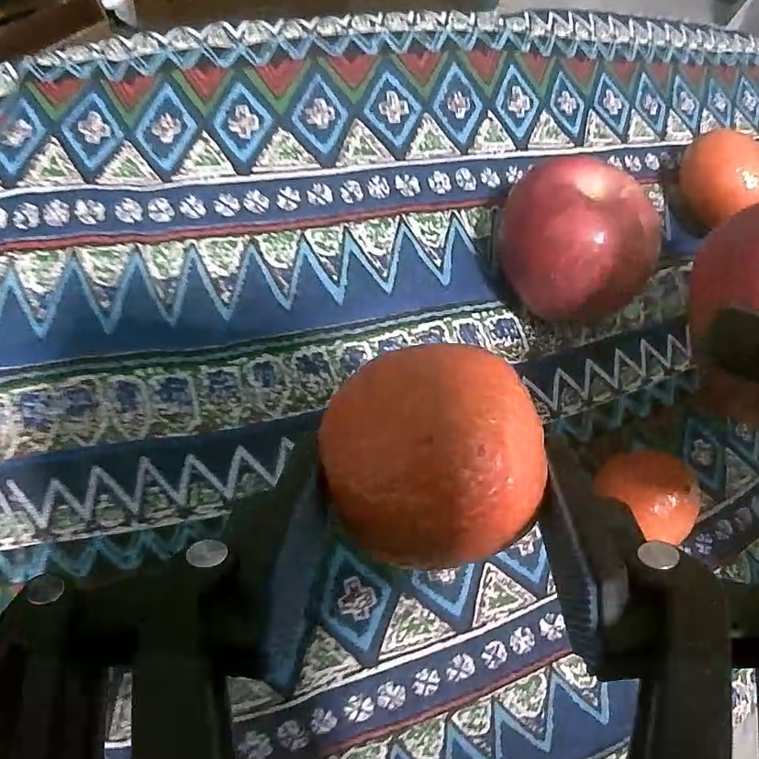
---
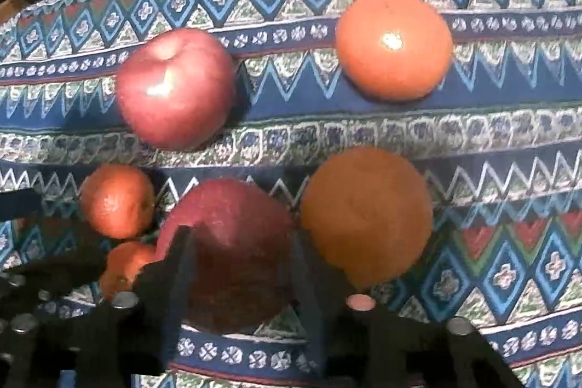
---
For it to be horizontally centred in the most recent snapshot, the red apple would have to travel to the right.
